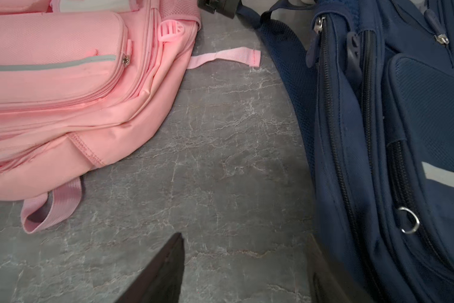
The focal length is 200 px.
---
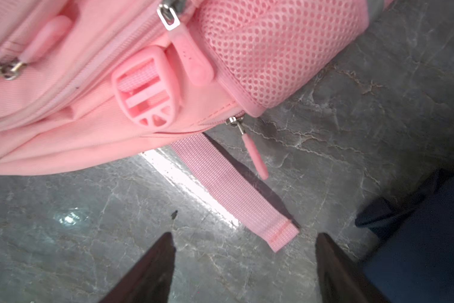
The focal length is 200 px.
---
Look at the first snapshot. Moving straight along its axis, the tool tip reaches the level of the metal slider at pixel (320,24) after 0.122 meters.
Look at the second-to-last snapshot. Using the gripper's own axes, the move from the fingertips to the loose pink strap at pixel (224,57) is 0.028 meters left, 0.041 meters up and 0.279 meters forward.
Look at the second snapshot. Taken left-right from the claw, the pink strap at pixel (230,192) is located 0.008 meters left.
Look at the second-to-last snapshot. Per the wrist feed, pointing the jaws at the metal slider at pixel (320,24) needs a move up.
